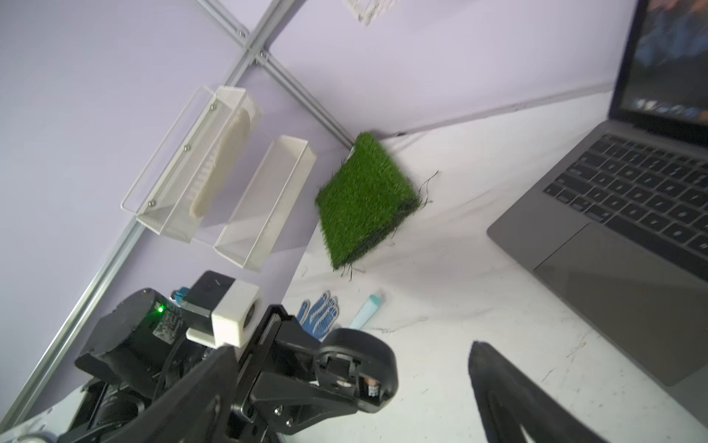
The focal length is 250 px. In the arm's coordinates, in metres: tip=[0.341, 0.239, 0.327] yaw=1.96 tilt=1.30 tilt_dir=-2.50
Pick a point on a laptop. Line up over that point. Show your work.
Laptop: at (606, 229)
Where the gripper would land: (547, 424)
Offset right in the image ≈ 0.140 m
Offset up in the image ≈ 0.161 m
Image right, in the arm's axes = (cos(yaw), sin(yaw)) = (cos(1.96), sin(1.96)) = (-0.379, 0.925)
Image up, in the arm's axes = (-sin(yaw), cos(yaw)) = (-0.925, -0.379)
Move = offset right × image right + offset up × image up = 0.140 × (-0.379, 0.925) + 0.161 × (-0.925, -0.379) = (-0.202, 0.068) m
Target = tip + move = (0.341, 0.239) + (-0.202, 0.068) = (0.139, 0.307) m
Length of the move = √((-0.202)² + 0.068²) = 0.213 m
Already lined up (within 0.02 m)? 0.213 ≥ 0.02, so no
